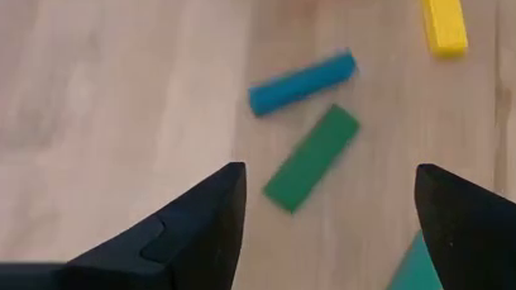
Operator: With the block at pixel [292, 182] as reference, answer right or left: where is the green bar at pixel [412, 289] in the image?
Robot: right
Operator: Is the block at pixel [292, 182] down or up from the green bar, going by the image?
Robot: up
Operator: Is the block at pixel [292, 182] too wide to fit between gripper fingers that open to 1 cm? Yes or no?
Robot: Yes
